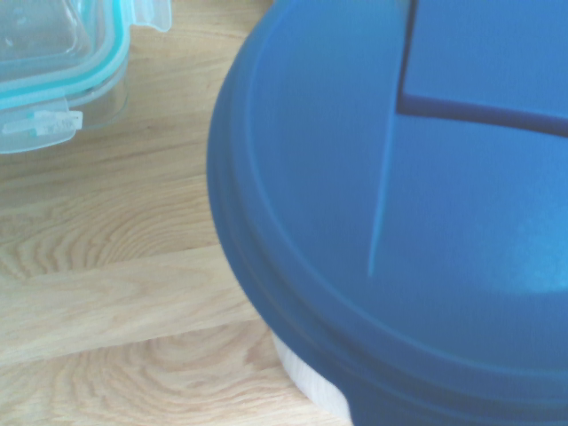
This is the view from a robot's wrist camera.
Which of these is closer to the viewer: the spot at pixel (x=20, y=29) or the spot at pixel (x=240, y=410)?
the spot at pixel (x=240, y=410)

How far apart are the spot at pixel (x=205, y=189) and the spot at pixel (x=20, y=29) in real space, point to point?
around 16.5 cm

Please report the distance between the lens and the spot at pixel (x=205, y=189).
around 34.6 cm

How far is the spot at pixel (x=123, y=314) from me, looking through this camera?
around 31.3 cm

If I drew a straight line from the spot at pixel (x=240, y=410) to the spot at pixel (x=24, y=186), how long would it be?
around 19.3 cm

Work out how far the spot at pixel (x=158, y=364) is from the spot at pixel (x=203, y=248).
around 7.1 cm

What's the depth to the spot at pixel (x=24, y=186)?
around 34.3 cm

